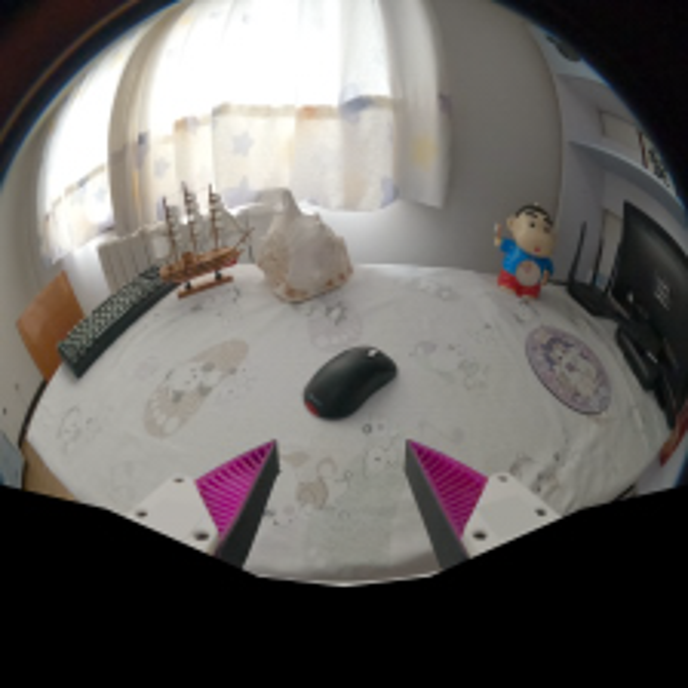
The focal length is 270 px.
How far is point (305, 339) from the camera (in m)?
0.400
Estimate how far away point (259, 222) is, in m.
0.699
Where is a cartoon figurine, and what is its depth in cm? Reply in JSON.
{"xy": [526, 265], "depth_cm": 48.1}
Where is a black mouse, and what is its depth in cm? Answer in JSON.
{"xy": [342, 385], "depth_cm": 30.0}
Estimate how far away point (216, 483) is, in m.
0.093
